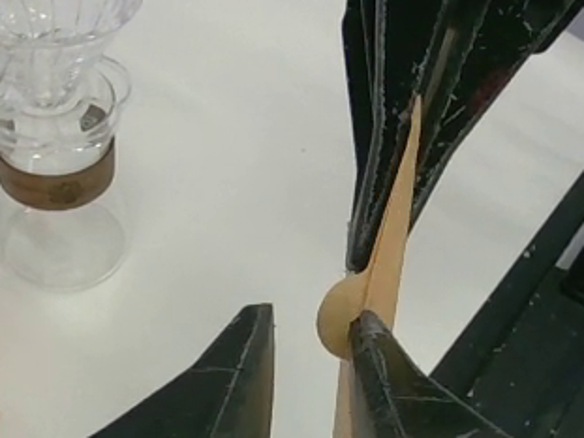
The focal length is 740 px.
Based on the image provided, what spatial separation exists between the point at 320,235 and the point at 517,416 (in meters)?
0.194

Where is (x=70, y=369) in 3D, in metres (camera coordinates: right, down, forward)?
(-0.140, 0.095, 0.462)

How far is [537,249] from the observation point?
0.600 m

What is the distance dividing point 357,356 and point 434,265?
0.465 m

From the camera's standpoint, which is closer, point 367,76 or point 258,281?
point 367,76

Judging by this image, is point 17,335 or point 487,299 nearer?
point 17,335

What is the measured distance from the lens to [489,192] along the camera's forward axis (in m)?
0.632

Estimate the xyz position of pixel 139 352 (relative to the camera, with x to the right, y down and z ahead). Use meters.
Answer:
(-0.099, 0.087, 0.478)

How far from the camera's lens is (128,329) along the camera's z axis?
0.487 meters

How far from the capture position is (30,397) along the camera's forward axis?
0.446 meters

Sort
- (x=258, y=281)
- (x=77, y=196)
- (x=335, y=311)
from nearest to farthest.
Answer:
(x=335, y=311), (x=77, y=196), (x=258, y=281)

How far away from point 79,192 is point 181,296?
111 mm

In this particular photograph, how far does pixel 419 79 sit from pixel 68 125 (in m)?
0.281

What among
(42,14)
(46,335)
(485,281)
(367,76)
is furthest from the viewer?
(485,281)

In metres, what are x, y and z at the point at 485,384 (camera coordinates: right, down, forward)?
(0.134, 0.114, 0.503)

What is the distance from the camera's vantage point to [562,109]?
729 mm

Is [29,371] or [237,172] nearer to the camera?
[29,371]

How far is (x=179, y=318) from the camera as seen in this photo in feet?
1.638

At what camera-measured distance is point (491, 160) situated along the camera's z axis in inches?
26.02

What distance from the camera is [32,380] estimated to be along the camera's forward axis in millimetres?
453

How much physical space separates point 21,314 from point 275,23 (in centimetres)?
39.6

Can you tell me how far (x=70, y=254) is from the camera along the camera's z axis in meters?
0.490

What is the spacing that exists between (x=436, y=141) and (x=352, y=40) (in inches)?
2.20
